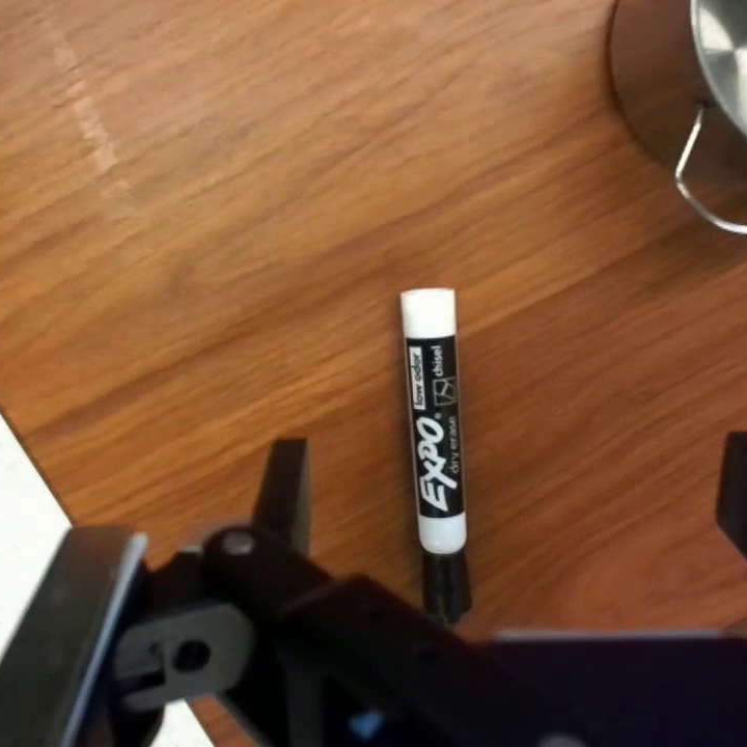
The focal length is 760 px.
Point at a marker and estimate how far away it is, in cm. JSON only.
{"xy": [424, 304], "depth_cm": 25.1}
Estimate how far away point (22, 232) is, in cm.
25.2
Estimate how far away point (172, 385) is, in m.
0.262
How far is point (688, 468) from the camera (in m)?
0.279
